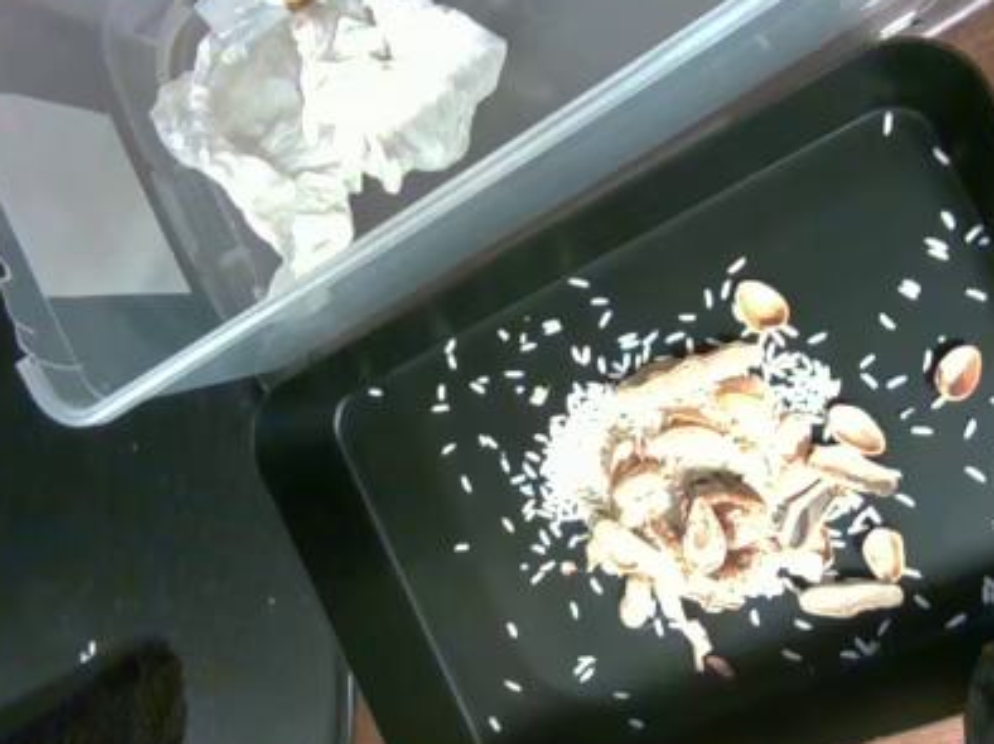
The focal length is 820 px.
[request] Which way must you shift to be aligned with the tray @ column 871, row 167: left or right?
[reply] To bring the tool in line with the tray @ column 871, row 167, nudge it right.
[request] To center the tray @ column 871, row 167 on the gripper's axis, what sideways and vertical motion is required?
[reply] To line the gripper up with the tray @ column 871, row 167 in its own frame, it should move 3.9 in right and 0.9 in up.
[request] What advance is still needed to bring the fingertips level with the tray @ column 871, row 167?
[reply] The forward offset of the tray @ column 871, row 167 from the gripper's fingertips along the gripper's axis is 8.1 in.
